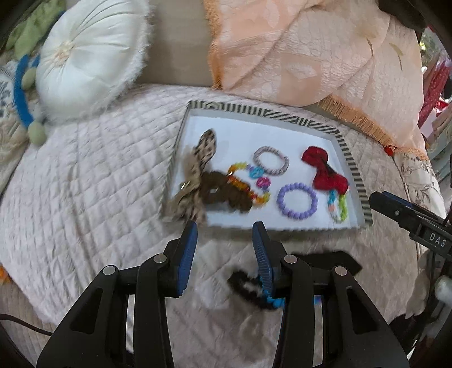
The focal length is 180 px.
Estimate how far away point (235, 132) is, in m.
0.305
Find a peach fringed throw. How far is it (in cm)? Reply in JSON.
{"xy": [302, 47], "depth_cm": 27.4}
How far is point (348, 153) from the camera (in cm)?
28.7
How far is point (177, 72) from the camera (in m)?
0.393
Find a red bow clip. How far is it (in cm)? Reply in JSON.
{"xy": [327, 179], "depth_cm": 25.9}
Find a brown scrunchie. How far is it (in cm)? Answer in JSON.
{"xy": [215, 189], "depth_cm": 21.7}
